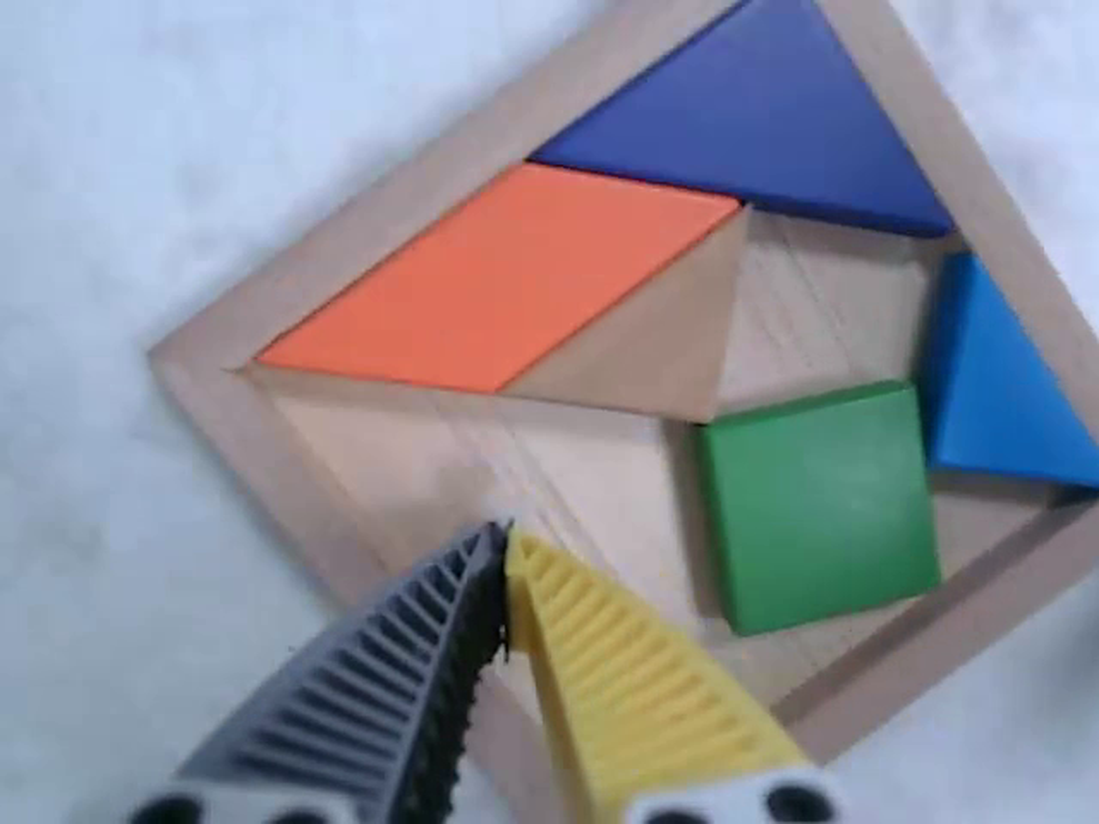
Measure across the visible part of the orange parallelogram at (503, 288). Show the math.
Real span ≈ 2.8 cm
Opposite edges: (449, 214), (549, 351)
Apparent span = sqrt((549 - 449)^2 + (351 - 214)^2) = 170 px
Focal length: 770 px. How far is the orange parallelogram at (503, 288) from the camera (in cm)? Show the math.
Depth = focal length * real span / apparent span = 770 * 2.8 / 170 = 12.7 cm
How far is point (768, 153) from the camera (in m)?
0.132
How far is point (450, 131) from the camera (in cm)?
12.7
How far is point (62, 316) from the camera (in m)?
0.127
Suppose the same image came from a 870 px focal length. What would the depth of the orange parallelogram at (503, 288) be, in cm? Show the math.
Depth = focal length * real span / apparent span = 870 * 2.8 / 170 = 14.3 cm
